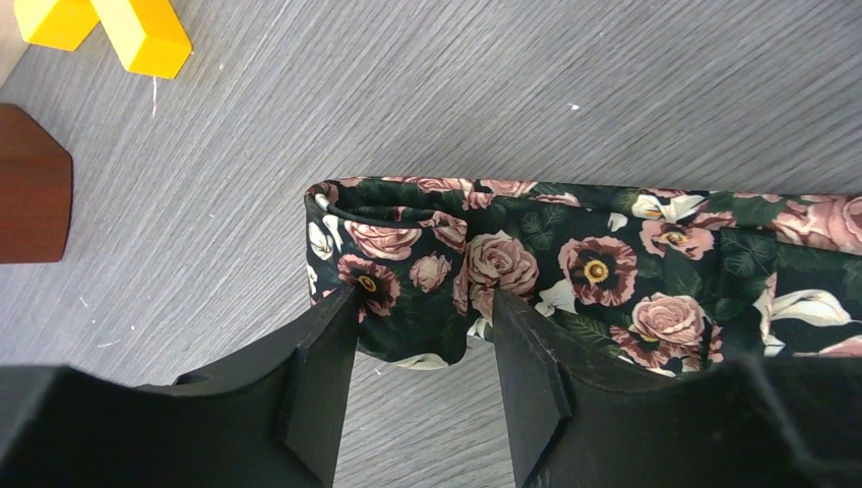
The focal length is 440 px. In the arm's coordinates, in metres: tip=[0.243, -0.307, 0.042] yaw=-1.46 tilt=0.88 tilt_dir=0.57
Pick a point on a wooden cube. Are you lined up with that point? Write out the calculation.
Wooden cube: at (34, 158)
Spot straight below the gripper: (421, 298)
Offset right in the picture ≈ -0.302 m
Offset up in the picture ≈ 0.061 m
Picture right, in the arm's axes = (cos(yaw), sin(yaw)) = (cos(-1.46), sin(-1.46)) = (0.111, -0.994)
Picture up, in the arm's axes = (-sin(yaw), cos(yaw)) = (0.994, 0.111)
Move = offset right × picture right + offset up × picture up = -0.302 × (0.111, -0.994) + 0.061 × (0.994, 0.111) = (0.027, 0.307) m
New position = tip + move = (0.243, -0.307) + (0.027, 0.307) = (0.270, 0.000) m
Length of the move = √(0.027² + 0.307²) = 0.308 m
Lined up (within 0.02 m)? 0.308 ≥ 0.02, so no
